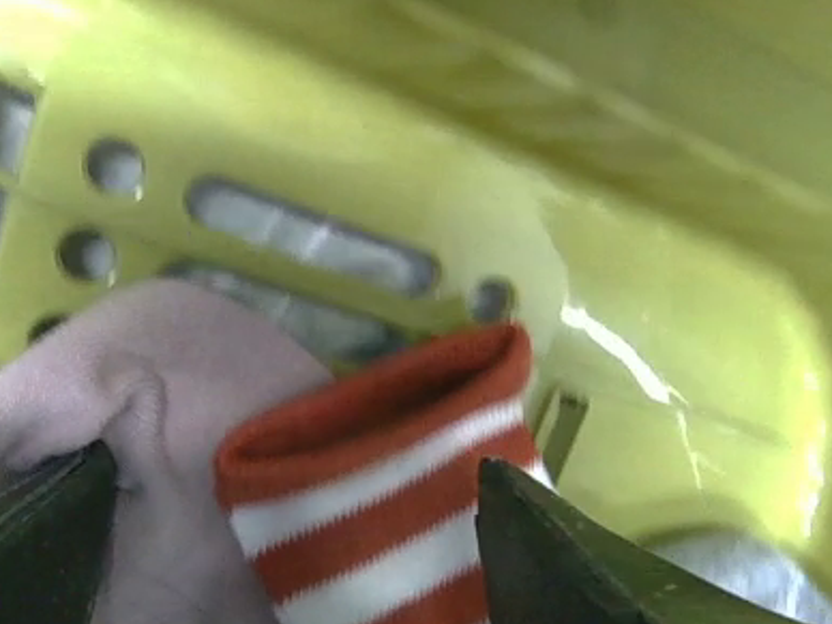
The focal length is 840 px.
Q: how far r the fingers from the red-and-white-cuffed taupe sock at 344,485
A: I'd put it at 0.9cm.
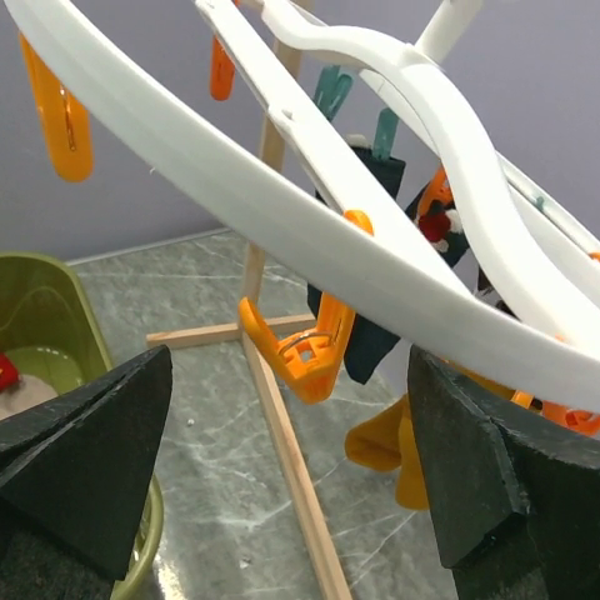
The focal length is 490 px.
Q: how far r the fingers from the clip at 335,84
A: I'd put it at 15.8cm.
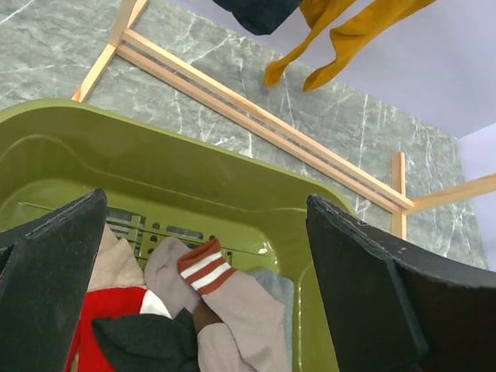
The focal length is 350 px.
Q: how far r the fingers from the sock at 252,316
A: I'd put it at 29.7cm.
